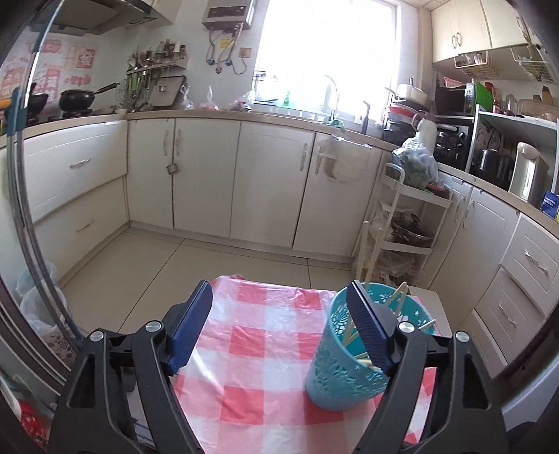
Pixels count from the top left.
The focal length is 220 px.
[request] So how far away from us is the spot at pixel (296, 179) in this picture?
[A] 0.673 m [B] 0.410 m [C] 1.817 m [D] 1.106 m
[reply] [D]
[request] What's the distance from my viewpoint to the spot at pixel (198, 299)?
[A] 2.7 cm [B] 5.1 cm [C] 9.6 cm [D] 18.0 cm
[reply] [C]
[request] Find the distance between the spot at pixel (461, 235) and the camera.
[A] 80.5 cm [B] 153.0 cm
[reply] [A]
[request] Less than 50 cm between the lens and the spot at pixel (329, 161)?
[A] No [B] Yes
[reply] [A]
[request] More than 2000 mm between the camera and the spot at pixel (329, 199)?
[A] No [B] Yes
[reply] [A]
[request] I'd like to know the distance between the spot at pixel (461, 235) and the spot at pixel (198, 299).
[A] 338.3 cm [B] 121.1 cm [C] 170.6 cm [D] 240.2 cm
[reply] [B]
